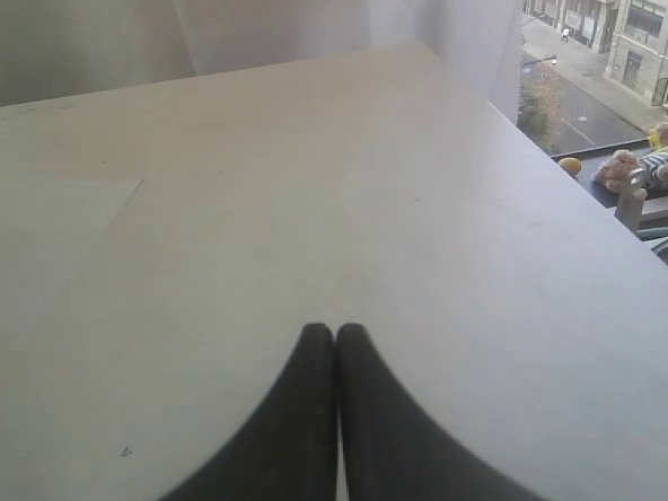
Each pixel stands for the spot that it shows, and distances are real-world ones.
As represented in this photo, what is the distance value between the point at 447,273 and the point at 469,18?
0.554 meters

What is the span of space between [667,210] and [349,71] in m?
1.034

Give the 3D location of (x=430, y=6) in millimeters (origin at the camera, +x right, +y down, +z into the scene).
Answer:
(134, -340, 763)

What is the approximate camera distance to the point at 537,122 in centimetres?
221.3

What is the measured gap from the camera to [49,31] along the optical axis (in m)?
0.695

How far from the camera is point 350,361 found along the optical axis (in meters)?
0.100

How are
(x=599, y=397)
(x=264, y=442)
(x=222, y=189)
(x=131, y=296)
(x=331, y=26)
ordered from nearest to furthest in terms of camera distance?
(x=264, y=442) → (x=599, y=397) → (x=131, y=296) → (x=222, y=189) → (x=331, y=26)

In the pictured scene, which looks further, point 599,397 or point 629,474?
point 599,397

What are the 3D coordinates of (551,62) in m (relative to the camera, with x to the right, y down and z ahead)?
(0.953, -0.826, 2.435)

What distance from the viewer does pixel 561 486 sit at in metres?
0.255

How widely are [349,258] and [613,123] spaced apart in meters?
2.123

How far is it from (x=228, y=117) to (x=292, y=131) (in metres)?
0.084

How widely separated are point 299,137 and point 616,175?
133.8cm

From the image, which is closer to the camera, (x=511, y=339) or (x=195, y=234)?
(x=511, y=339)

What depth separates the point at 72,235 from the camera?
43.4cm

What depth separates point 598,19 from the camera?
2.216 meters

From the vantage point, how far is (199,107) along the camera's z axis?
0.606m

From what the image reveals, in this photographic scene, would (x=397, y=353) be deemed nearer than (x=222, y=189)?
Yes

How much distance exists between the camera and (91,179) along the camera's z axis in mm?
500

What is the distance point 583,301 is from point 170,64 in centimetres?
62.3

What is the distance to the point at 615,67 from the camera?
220.5 centimetres

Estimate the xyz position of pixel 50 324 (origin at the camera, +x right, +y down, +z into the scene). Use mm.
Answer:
(-182, 47, 358)

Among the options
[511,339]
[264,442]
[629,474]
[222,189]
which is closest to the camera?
[264,442]
